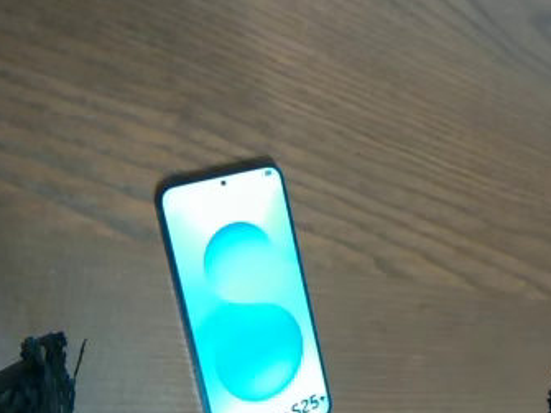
[request] Which is the more faraway one, the point at (211, 50) or the point at (464, 69)?
[reply] Looking at the point at (211, 50) and the point at (464, 69), the one further back is the point at (464, 69).
[request] Which is the more faraway one, the point at (111, 168) or the point at (388, 153)?
[reply] Looking at the point at (111, 168) and the point at (388, 153), the one further back is the point at (388, 153).
[request] Which is the more faraway one, the point at (502, 152) or the point at (203, 137)?
[reply] Looking at the point at (502, 152) and the point at (203, 137), the one further back is the point at (502, 152).
